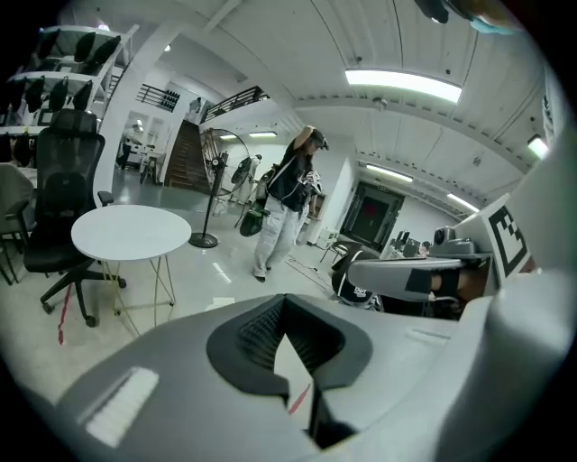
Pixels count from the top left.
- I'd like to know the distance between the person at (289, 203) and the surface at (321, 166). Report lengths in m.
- 2.46 m
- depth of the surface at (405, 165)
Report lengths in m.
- 2.64 m
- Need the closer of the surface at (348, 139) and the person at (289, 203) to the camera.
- The person at (289, 203)
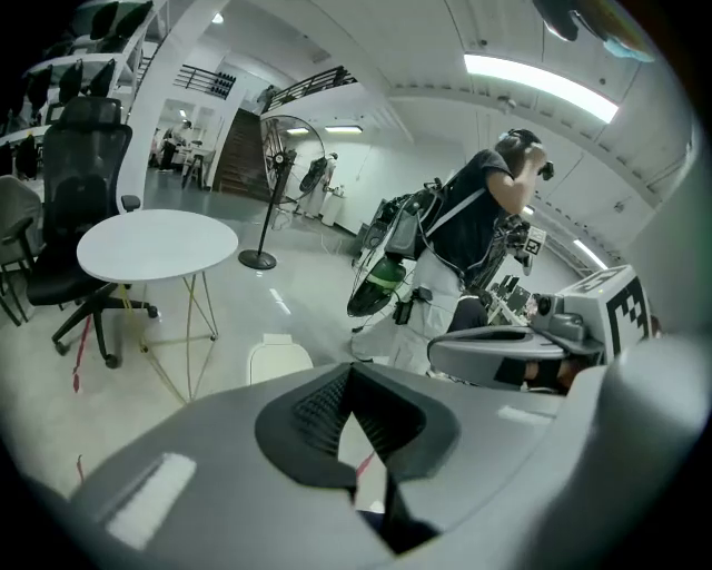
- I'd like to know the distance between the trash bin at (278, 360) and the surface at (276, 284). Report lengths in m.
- 1.13 m
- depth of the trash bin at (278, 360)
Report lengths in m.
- 0.47 m
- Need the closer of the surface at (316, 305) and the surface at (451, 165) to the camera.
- The surface at (316, 305)
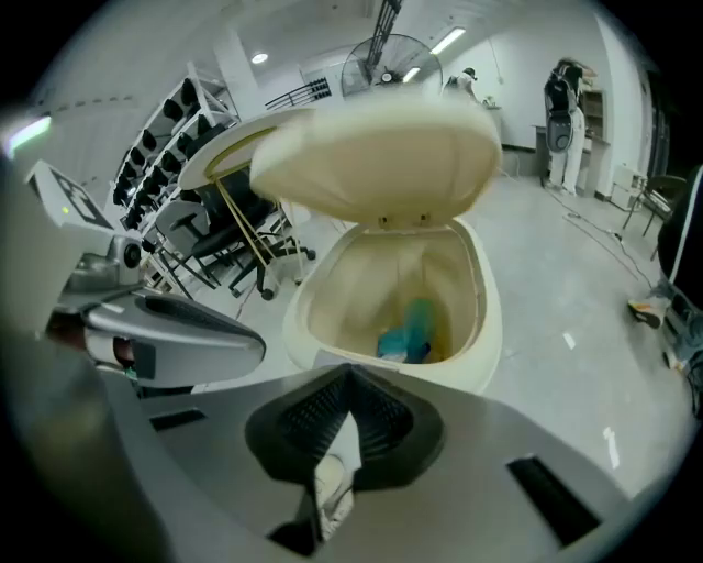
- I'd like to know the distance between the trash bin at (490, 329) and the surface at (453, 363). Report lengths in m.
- 0.04 m
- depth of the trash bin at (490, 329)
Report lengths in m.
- 0.11 m
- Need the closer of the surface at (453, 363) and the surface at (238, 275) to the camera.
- The surface at (453, 363)
